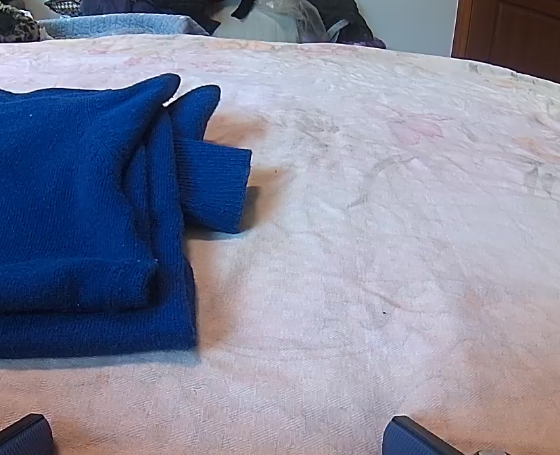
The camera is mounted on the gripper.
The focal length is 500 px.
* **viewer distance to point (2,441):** 0.09 m
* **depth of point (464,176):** 0.33 m
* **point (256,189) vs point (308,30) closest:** Point (256,189)
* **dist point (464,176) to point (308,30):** 1.72 m
